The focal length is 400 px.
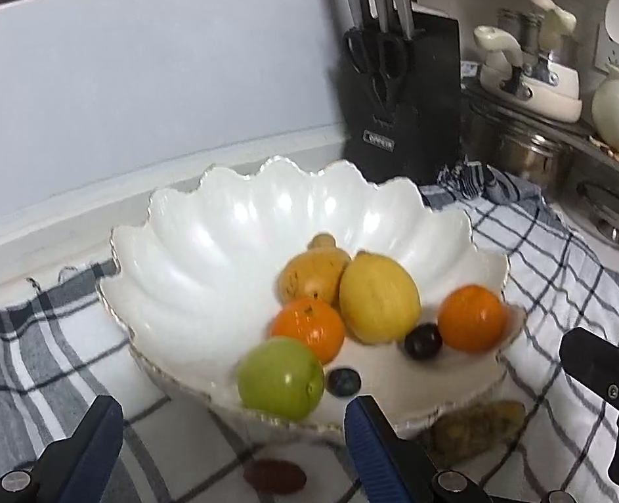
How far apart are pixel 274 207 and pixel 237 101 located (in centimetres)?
13.6

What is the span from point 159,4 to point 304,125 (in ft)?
0.78

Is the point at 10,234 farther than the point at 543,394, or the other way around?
the point at 10,234

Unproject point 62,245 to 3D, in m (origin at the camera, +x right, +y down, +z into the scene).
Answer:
(-0.229, -0.011, 0.328)

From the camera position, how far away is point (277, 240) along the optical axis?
36.1cm

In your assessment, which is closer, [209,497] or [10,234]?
[209,497]

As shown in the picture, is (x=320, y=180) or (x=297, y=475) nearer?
(x=297, y=475)

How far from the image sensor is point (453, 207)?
0.50 metres

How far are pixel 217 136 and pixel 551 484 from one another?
17.13 inches

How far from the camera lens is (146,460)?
0.637 ft

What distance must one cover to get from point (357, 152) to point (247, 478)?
0.40m

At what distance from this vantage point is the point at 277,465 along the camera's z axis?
197 mm

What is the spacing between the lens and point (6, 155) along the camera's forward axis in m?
0.27

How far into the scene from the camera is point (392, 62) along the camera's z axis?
1.287 ft

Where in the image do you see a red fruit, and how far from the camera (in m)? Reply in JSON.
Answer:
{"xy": [275, 475], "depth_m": 0.194}

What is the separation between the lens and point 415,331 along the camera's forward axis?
10.50 inches

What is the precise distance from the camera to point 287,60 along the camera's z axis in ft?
1.40

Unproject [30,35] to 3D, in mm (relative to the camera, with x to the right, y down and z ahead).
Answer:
(-211, -186, 235)
